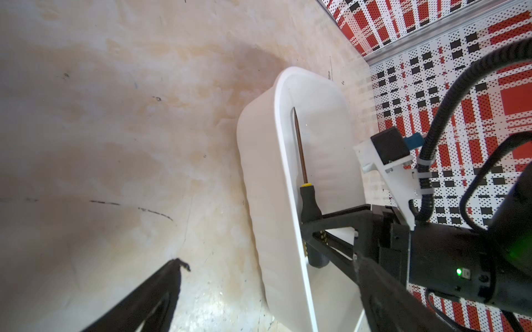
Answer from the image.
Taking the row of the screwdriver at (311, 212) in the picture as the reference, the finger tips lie below it.
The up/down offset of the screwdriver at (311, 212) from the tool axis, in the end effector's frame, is 6.4 cm down.
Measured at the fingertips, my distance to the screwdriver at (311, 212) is 14.3 cm.
